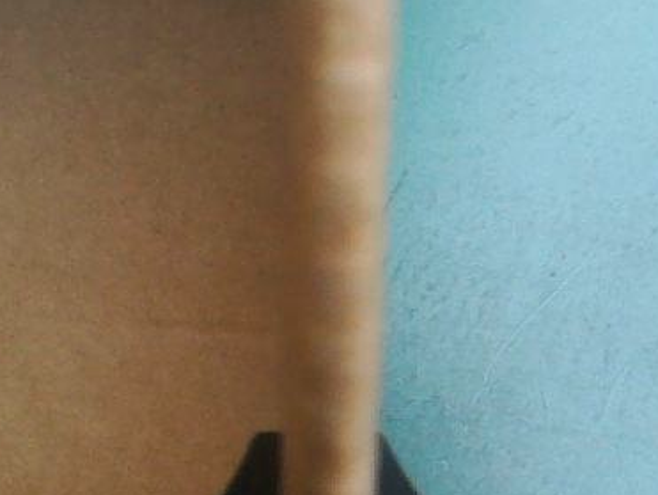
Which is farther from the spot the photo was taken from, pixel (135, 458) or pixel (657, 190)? pixel (657, 190)
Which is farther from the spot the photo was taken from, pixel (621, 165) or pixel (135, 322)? pixel (621, 165)
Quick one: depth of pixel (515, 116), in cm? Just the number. 41.0
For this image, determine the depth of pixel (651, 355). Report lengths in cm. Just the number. 36.8
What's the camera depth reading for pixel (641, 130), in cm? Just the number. 40.1
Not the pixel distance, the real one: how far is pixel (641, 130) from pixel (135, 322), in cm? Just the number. 30.0
